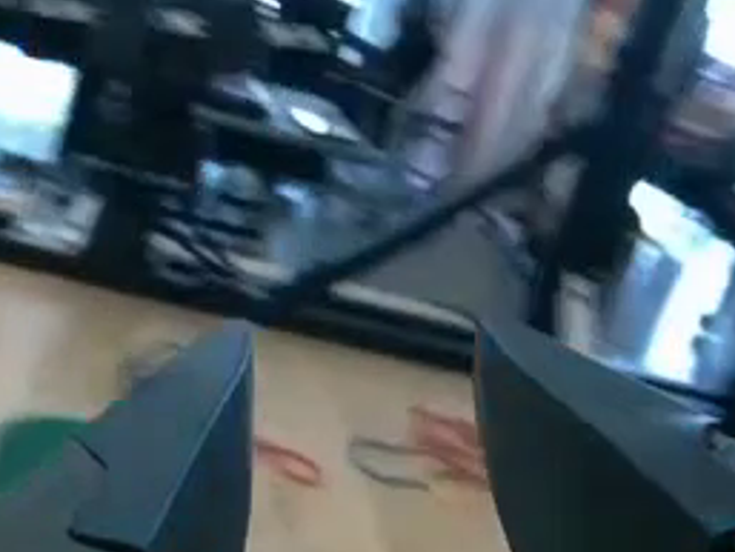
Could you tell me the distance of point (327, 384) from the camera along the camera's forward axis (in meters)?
0.68

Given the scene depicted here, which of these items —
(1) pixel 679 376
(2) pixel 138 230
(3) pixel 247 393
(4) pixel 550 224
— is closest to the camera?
(3) pixel 247 393

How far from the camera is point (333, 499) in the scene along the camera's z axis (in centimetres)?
52.8

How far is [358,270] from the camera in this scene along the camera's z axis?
0.78 m

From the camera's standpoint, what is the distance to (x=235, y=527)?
95mm

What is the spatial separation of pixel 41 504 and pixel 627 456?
0.04 meters

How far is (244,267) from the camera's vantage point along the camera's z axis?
31.03 inches

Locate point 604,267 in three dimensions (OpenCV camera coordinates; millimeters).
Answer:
(199, -9, 814)

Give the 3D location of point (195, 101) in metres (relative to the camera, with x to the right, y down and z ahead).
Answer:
(-0.130, -0.131, 0.680)

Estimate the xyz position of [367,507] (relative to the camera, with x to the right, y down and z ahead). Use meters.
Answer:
(-0.002, 0.129, 0.531)

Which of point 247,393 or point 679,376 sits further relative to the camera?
point 679,376

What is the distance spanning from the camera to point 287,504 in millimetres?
504

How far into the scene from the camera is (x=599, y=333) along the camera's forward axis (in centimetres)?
82.7

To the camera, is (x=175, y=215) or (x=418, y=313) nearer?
(x=175, y=215)

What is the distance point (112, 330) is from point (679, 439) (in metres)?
0.60

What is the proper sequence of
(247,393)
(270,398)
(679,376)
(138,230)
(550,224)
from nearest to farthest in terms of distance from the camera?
(247,393), (270,398), (138,230), (550,224), (679,376)

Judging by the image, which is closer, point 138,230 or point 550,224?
point 138,230

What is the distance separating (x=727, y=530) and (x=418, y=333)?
746 mm

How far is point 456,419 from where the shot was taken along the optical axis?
2.293 ft

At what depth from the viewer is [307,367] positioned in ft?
2.29

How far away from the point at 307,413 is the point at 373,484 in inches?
3.28

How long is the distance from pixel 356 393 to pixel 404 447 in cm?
7.1

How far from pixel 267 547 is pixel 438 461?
0.18 metres
